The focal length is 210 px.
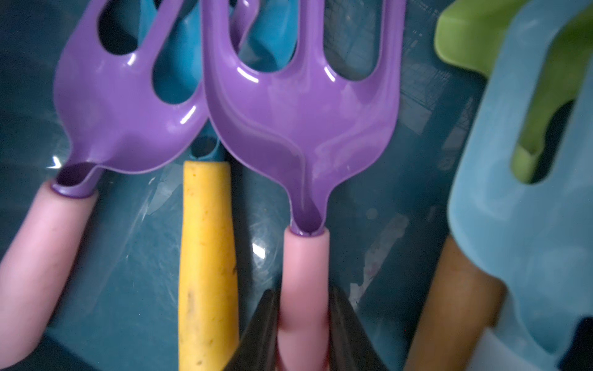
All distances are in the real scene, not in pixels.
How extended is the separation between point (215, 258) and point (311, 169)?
0.050m

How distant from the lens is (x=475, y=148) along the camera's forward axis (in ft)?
0.226

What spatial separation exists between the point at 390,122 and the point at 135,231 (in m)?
0.125

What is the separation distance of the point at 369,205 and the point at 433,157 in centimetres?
3.1

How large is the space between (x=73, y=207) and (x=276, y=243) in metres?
0.084

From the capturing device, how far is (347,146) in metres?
0.079

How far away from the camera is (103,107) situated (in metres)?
0.080

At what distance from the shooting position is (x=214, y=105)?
0.235 feet

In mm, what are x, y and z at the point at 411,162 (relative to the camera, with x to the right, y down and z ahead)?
(48, -9, 87)

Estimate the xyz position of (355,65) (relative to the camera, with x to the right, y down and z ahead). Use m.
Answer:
(0.023, -0.045, 0.084)

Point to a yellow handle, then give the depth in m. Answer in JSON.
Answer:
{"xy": [207, 256], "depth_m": 0.080}

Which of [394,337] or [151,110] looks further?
[394,337]

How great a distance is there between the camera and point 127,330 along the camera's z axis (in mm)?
114

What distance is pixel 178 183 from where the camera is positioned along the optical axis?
0.096 metres

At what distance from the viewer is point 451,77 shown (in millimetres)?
80

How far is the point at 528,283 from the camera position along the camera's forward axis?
0.065 meters

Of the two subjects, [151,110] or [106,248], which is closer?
[151,110]

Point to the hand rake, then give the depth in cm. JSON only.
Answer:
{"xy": [301, 129], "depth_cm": 7.8}
